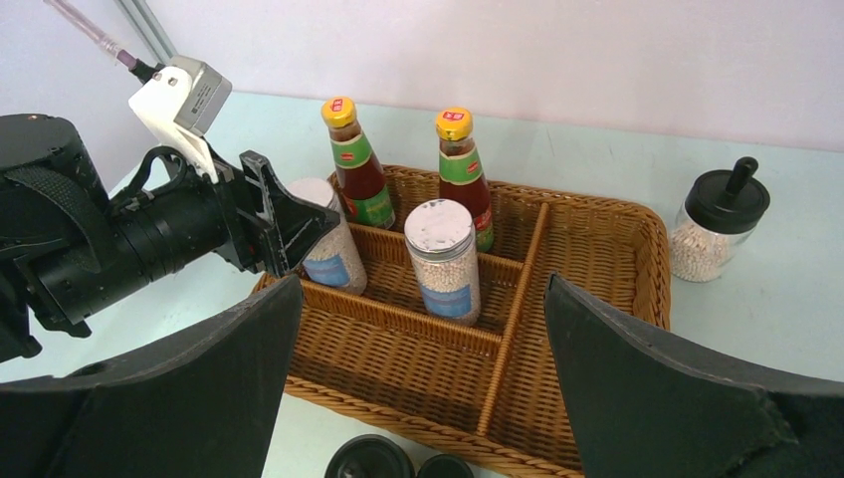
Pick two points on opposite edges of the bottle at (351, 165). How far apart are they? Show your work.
True size: about 4.5 cm
Edges: (336, 170), (377, 158)
Size in pixels = sqrt((377 - 336)^2 + (170 - 158)^2) = 43 px
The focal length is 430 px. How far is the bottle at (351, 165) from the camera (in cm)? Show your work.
Depth = focal length * true size / size in pixels = 430 * 4.5 / 43 = 45.0 cm
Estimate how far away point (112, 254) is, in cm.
25.4
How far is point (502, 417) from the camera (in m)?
0.397
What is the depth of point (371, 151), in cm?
45.4
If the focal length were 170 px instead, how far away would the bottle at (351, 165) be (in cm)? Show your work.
Depth = focal length * true size / size in pixels = 170 * 4.5 / 43 = 17.8 cm
